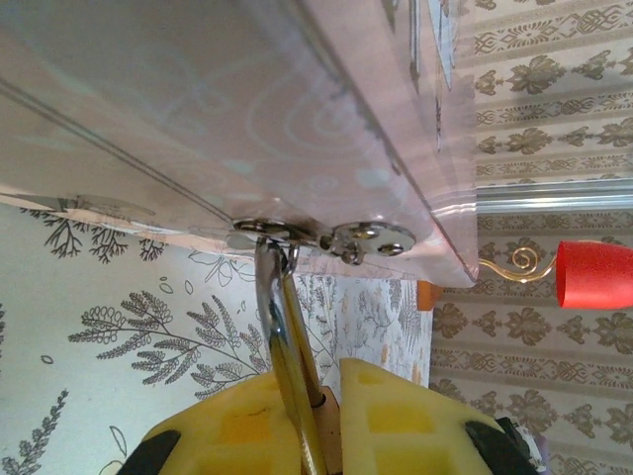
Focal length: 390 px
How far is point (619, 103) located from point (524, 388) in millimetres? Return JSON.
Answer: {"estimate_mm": 462}
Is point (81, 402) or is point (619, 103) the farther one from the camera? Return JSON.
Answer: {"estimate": "point (619, 103)"}
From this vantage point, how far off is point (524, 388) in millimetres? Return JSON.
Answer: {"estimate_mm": 630}
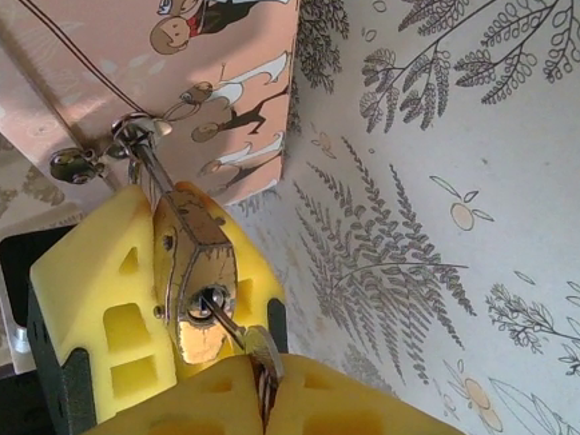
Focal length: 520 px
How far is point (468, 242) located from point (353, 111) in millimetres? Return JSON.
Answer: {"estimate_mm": 55}
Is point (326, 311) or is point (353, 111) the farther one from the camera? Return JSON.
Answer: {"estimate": "point (326, 311)"}
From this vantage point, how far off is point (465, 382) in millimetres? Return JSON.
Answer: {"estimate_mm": 175}
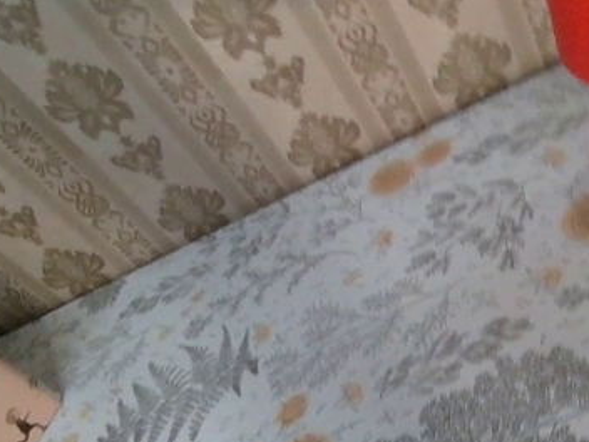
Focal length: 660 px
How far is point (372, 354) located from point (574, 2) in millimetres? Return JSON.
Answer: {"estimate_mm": 272}
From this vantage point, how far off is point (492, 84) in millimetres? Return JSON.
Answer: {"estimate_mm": 550}
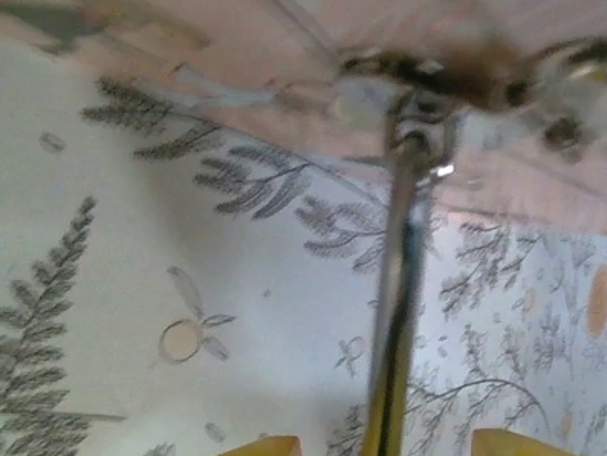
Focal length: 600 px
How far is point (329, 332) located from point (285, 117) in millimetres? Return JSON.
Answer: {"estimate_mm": 59}
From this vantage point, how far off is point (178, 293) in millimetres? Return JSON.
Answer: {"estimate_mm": 110}
